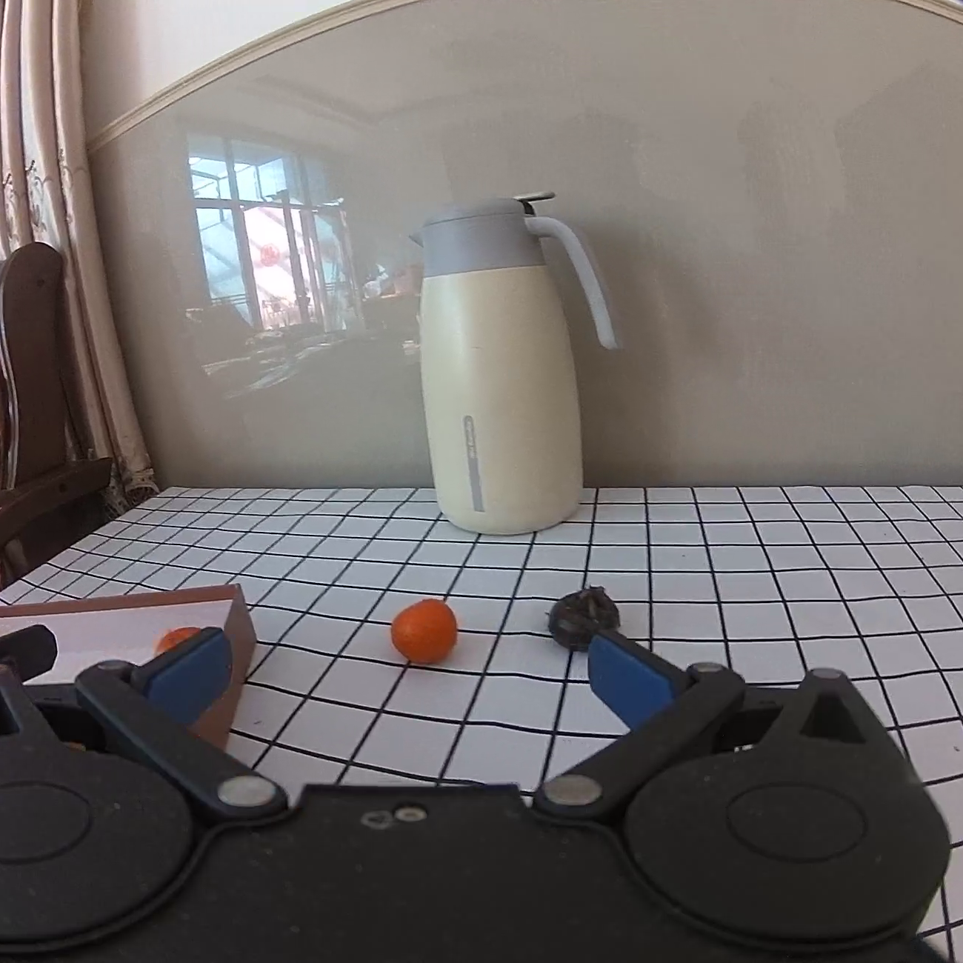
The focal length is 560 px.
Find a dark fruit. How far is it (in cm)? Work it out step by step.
Location: (583, 615)
Endpoints: (552, 637), (613, 601)
Size in the image = sqrt((613 - 552)**2 + (637 - 601)**2) = 71 px
True size ~ 4.1 cm
Distance = focal length * true size / size in the image = 560 * 4.1 / 71 = 32.3 cm
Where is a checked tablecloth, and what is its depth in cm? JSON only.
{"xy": [759, 578], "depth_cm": 33.5}
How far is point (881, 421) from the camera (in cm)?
40.8
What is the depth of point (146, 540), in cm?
57.6
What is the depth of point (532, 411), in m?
0.42
